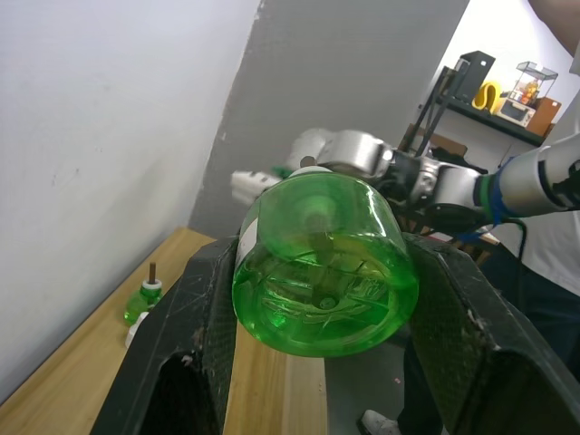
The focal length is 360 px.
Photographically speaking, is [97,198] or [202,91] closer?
[97,198]

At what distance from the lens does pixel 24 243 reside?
28.6 centimetres

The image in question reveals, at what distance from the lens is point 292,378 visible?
0.424 metres

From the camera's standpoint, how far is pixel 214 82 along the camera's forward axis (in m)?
0.593

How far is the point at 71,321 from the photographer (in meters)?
0.407

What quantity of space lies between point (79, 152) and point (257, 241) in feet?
0.965

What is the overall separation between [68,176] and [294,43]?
0.510 m

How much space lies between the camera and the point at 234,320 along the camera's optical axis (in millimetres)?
85

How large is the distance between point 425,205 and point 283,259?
0.320m

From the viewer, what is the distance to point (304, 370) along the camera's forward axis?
1.450 feet

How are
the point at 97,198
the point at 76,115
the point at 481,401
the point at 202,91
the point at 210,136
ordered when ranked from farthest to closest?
1. the point at 210,136
2. the point at 202,91
3. the point at 97,198
4. the point at 76,115
5. the point at 481,401

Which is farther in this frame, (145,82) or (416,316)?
(145,82)

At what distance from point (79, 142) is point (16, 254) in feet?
0.337

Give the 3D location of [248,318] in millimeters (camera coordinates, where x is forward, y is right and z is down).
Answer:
(86, -9, 25)

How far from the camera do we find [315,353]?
0.092 meters

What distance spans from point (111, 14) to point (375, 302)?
304 mm

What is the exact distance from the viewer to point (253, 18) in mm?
661

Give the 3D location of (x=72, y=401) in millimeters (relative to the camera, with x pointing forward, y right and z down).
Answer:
(308, -186, 162)

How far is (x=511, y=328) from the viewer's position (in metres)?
0.060

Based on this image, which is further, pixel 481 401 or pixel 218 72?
pixel 218 72

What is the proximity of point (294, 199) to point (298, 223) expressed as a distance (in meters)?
0.010

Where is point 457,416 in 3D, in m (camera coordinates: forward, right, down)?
(0.067, 0.032, 0.038)

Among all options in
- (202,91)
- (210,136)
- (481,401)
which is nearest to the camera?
(481,401)
